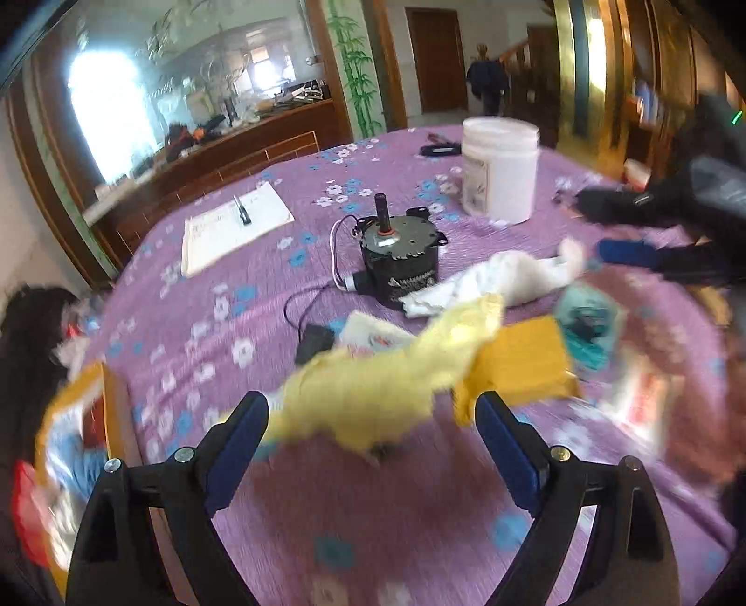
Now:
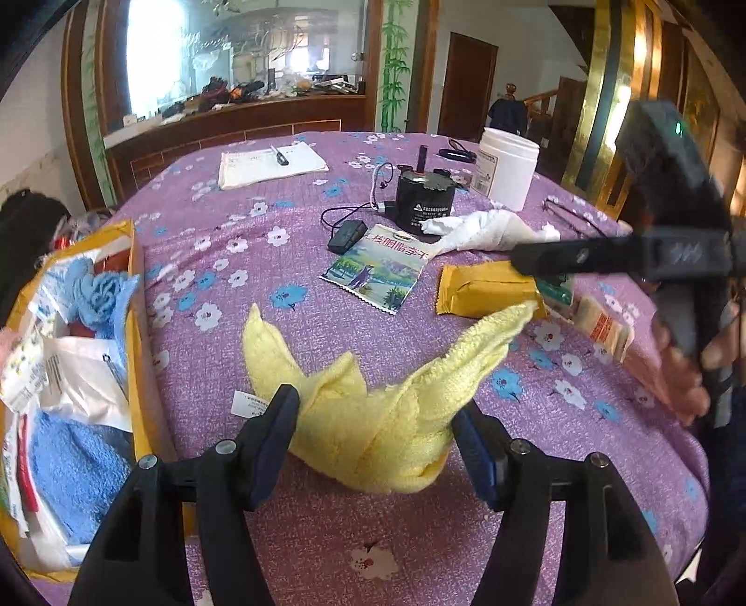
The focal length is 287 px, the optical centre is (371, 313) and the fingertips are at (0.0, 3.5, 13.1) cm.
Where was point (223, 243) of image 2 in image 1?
[189, 372]
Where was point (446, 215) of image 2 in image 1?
[433, 281]
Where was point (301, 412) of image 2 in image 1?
out of view
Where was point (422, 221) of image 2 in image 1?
[403, 298]
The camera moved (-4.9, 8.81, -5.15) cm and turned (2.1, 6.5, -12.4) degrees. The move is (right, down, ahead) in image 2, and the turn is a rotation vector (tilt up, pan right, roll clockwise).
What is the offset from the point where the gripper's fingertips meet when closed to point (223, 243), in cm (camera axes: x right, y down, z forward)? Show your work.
Match in image 1: (189, 372)
Lens distortion: too large to triangulate
Depth ≈ 24.0 cm
Right of the camera ≈ -14.1 cm
Down from the camera ≈ -6.7 cm
Offset = (right, down, depth) - fingertips = (-14.1, -6.7, 24.0) - (0.0, 3.5, 13.1) = (-14.1, -10.2, 10.9) cm
Is that point where the fingertips would close? no
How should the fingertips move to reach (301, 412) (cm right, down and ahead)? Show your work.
Match in image 1: out of view, so can't triangulate
Depth ≈ 11.1 cm
Right of the camera ≈ -2.9 cm
Down from the camera ≈ 4.1 cm
Offset = (right, down, depth) - fingertips = (-2.9, 4.1, 11.1) - (0.0, 3.5, 13.1) = (-2.9, 0.6, -2.0) cm
Is that point where the fingertips would close? maybe
